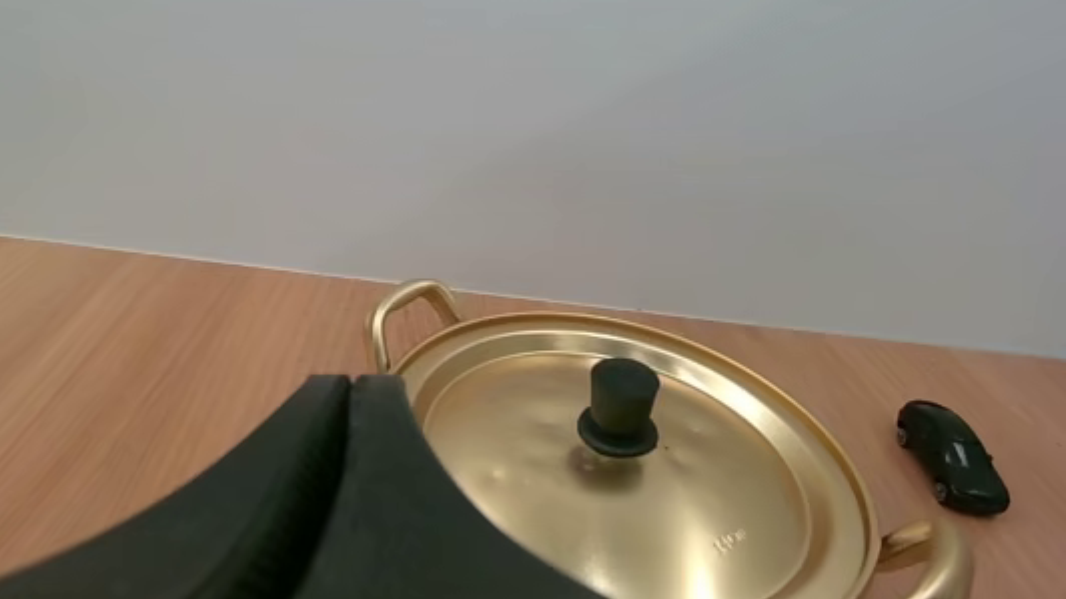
range to the car located at (952,451): 375 mm
the lid located at (636,475) z-depth: 257 mm
longest extent of the car located at (952,451): 64 mm
